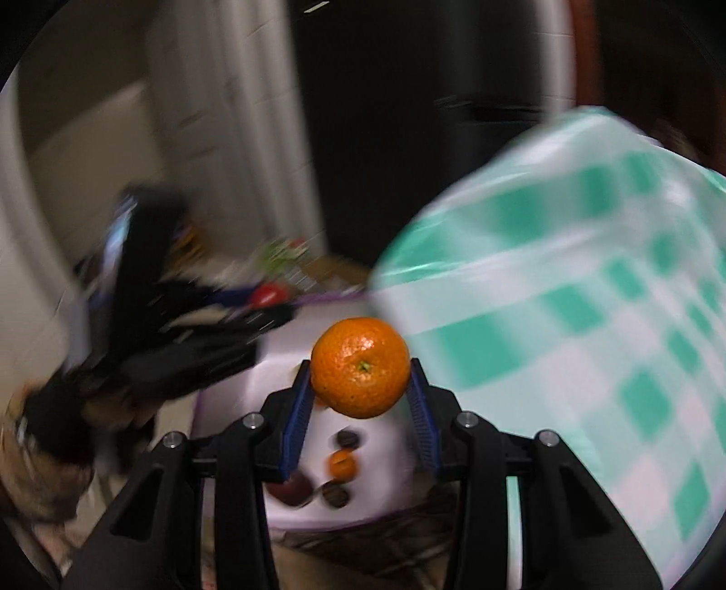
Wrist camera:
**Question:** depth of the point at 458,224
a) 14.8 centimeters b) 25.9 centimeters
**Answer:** b)

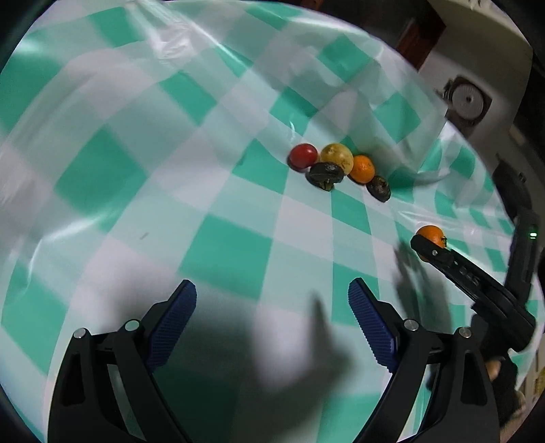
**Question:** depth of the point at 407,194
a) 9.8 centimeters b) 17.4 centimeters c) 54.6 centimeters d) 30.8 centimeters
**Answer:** d)

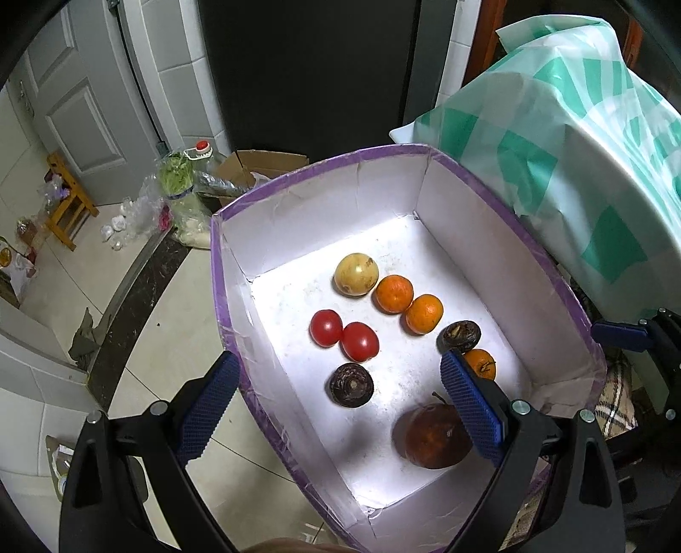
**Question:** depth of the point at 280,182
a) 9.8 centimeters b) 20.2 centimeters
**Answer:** b)

